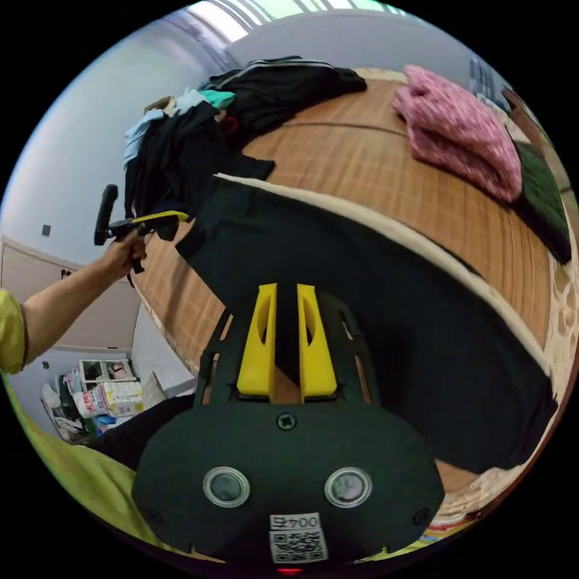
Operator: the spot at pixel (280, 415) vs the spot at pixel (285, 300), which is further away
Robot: That's the spot at pixel (285, 300).
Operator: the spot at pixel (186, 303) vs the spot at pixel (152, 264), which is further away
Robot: That's the spot at pixel (152, 264).
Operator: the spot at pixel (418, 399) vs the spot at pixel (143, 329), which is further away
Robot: That's the spot at pixel (143, 329).
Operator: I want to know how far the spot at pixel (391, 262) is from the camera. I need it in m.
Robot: 0.221 meters.
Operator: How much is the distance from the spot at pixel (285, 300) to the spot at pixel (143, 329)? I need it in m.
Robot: I get 2.328 meters.
